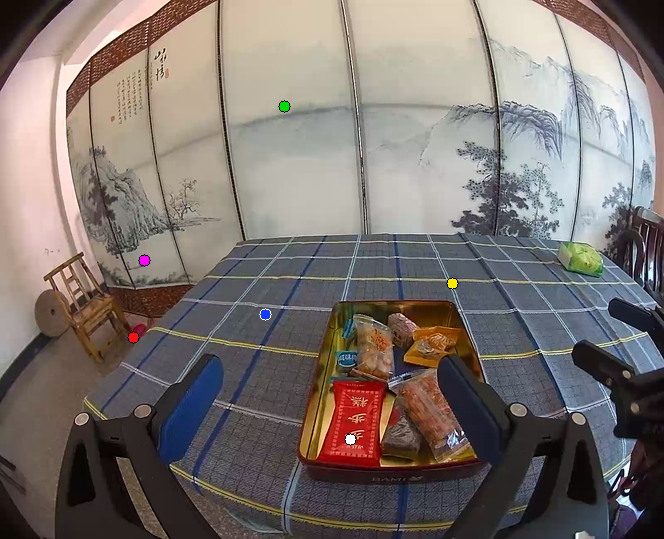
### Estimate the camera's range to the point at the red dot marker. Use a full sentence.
The point at the red dot marker is at a depth of 1409mm.

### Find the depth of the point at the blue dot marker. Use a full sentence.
The estimated depth of the point at the blue dot marker from the camera is 439mm.

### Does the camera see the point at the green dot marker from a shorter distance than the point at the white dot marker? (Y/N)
N

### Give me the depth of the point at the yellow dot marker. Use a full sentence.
From the lens, the point at the yellow dot marker is about 470mm away.

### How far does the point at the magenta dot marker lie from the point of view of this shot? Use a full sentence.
The distance between the lens and the point at the magenta dot marker is 1233mm.

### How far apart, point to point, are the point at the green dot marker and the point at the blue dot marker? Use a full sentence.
The direct distance between the point at the green dot marker and the point at the blue dot marker works out to 730mm.

